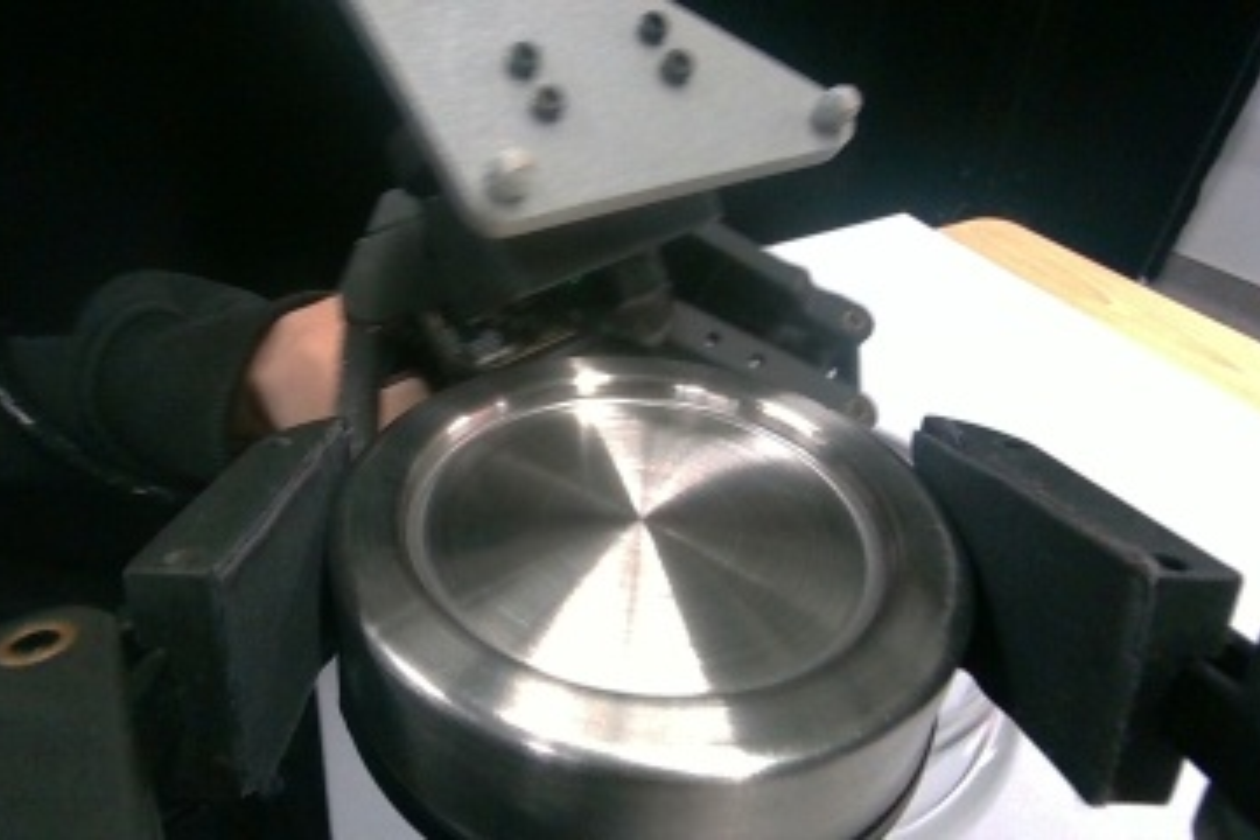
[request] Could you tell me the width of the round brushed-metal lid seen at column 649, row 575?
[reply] 6 cm, roughly.
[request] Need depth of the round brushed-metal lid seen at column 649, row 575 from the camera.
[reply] About 8 cm from the camera.
